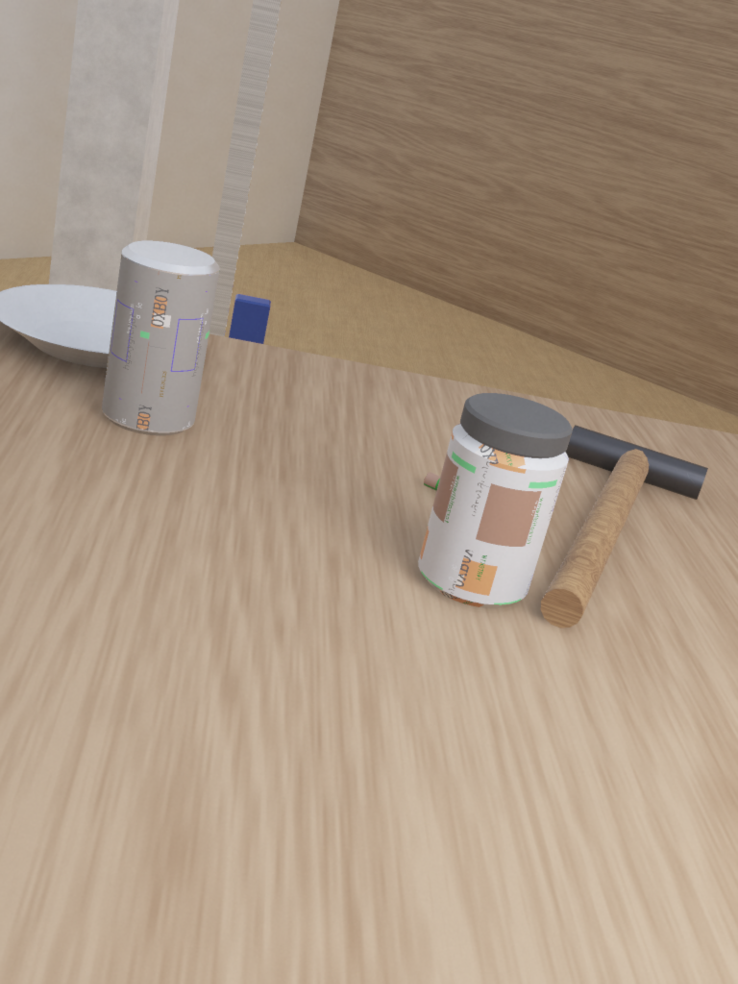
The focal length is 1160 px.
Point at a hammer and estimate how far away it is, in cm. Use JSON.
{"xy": [609, 514], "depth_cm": 78.4}
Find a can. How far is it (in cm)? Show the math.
Location: (159, 337)
Edges: (145, 433), (173, 243)
Size in pixels = sqrt((173 - 145)^2 + (433 - 243)^2) = 192 px
True size ≈ 13.2 cm
Distance from the camera = focal length * true size / size in pixels = 1160 * 13.2 / 192 = 79.8 cm
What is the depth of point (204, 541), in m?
0.679
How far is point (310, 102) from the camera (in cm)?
428.7
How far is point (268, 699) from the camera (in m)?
0.549
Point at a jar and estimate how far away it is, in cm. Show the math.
Location: (495, 500)
Edges: (463, 603), (524, 399)
Size in pixels = sqrt((524 - 463)^2 + (603 - 399)^2) = 213 px
True size ≈ 12.5 cm
Distance from the camera = focal length * true size / size in pixels = 1160 * 12.5 / 213 = 68.1 cm
